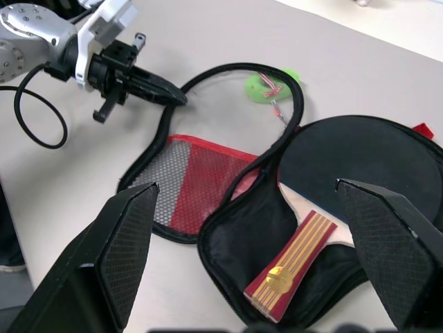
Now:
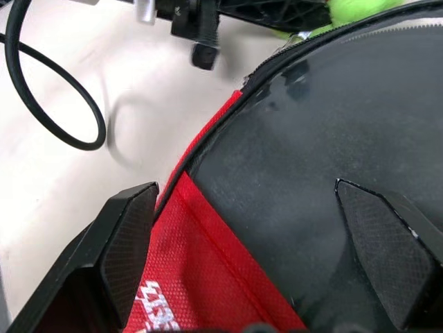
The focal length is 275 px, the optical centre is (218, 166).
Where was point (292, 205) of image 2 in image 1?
hidden
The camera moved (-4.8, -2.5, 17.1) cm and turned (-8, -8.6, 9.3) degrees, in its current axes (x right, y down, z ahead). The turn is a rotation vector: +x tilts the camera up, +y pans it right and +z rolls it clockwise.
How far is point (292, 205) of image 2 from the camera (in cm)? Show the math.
Match in image 1: hidden, so can't triangulate
Depth ≈ 10.8 cm
